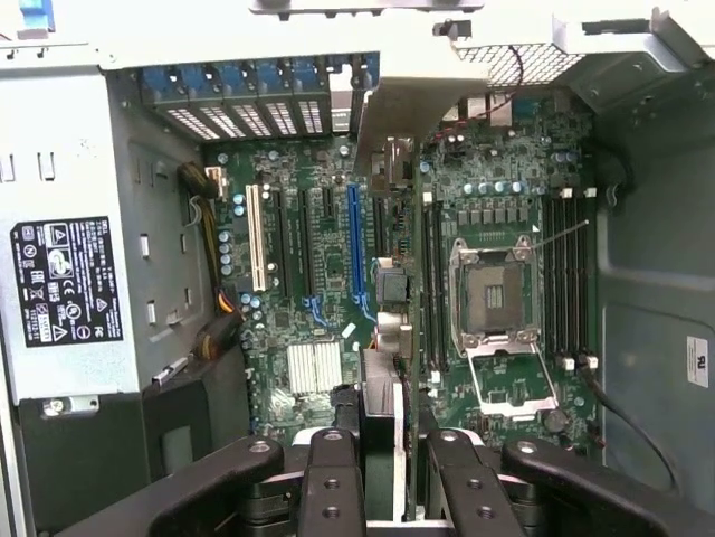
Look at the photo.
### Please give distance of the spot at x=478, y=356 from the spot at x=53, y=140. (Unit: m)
I get 0.327m.

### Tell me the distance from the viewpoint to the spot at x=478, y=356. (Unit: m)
I'd estimate 0.370m.

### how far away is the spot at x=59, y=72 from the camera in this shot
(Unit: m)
Maybe 0.216m.

